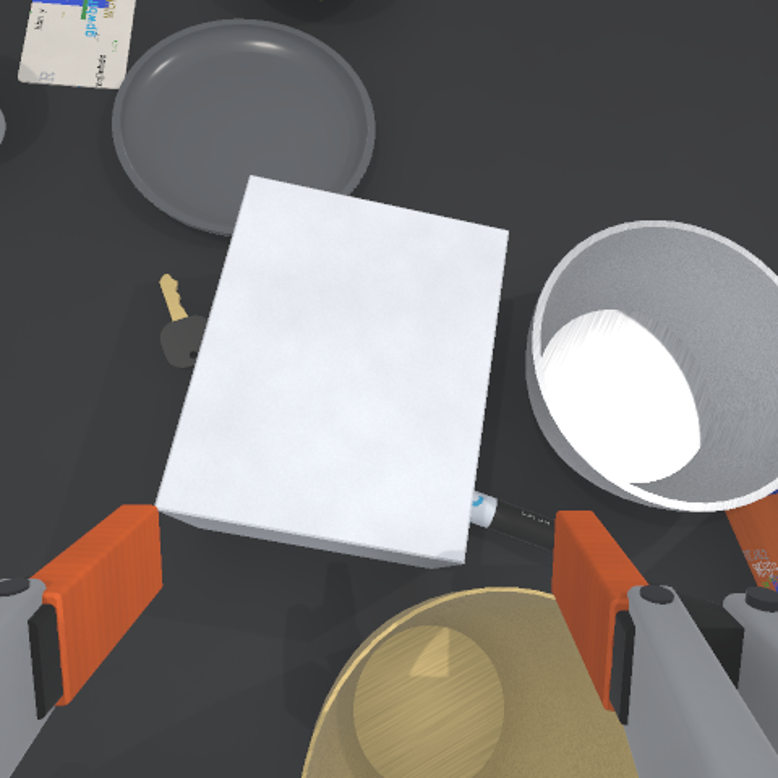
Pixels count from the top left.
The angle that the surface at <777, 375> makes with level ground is 75°.
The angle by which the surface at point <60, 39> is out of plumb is 90°.
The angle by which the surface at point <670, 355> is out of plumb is 90°.
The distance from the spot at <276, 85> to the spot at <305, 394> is 21.7 centimetres.
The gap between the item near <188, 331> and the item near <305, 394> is 1.3 centimetres.
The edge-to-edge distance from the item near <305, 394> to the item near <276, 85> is 1.2 centimetres.
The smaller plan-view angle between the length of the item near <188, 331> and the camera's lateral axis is 68°.
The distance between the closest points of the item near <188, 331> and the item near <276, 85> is 2.6 centimetres.
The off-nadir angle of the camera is 18°.
